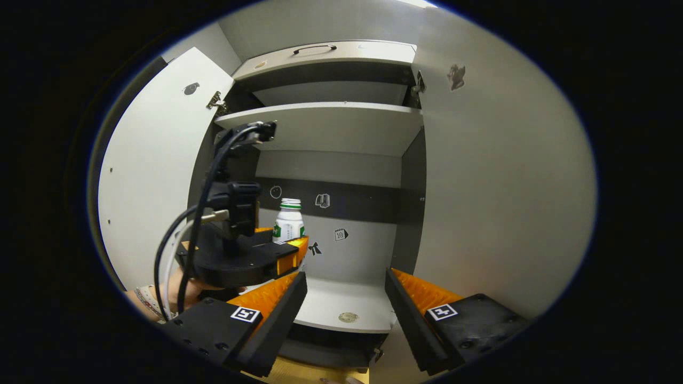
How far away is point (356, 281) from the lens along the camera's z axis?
1.497ft

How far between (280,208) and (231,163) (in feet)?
0.743

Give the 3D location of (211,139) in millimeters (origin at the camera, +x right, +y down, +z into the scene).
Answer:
(-338, -165, 320)

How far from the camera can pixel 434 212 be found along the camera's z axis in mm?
189

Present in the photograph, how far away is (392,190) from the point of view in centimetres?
48.1

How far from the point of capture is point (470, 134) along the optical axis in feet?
0.361

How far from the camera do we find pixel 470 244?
4.19 inches

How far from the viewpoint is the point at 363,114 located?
0.297 meters

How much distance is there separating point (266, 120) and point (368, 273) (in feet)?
1.801

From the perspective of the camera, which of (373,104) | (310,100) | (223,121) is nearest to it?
(373,104)

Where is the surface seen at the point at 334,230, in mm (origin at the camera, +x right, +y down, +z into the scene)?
(-25, 115, 492)

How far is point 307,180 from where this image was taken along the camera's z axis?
519mm

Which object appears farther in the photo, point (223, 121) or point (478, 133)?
point (223, 121)

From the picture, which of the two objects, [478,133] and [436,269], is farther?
[436,269]

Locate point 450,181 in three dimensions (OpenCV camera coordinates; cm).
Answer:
(11.4, -1.7, 15.4)

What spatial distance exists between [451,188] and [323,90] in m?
0.470

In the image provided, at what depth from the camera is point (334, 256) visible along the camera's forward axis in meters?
0.484

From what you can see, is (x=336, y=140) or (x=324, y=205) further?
(x=324, y=205)

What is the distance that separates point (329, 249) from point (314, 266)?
0.083 meters

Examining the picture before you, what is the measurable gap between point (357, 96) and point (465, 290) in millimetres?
559

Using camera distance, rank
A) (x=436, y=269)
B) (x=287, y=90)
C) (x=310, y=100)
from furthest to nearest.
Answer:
(x=310, y=100)
(x=287, y=90)
(x=436, y=269)

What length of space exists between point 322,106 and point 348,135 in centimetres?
13.2

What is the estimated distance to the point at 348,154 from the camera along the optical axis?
0.512 metres
